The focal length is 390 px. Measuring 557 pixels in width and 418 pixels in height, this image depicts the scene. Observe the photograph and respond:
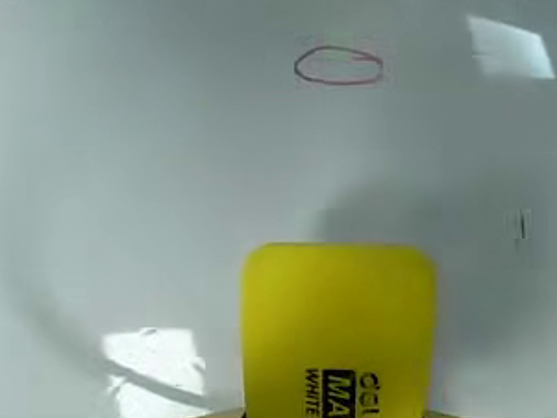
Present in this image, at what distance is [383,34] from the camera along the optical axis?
6.85 inches

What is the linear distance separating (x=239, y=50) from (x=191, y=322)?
12.8 cm

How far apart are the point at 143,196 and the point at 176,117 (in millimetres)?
40

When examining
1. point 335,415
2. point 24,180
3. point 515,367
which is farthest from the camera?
point 24,180

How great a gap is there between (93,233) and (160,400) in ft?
0.273

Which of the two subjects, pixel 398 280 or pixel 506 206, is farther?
pixel 506 206

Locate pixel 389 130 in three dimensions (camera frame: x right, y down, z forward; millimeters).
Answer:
(49, -36, 167)

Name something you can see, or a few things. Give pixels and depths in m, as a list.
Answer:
- eraser (339, 405): 0.085 m

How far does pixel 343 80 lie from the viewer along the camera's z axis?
6.78 inches

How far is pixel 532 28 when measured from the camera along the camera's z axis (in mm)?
169

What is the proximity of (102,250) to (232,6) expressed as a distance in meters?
0.136

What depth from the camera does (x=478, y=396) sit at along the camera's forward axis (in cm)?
14.7

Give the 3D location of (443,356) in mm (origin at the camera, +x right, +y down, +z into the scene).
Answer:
(72, 64, 152)

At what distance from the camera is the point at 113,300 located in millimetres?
167

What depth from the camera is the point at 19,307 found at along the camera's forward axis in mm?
170

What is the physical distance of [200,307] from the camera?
6.42 inches

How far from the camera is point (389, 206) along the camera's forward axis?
16.3 cm

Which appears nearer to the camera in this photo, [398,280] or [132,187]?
[398,280]
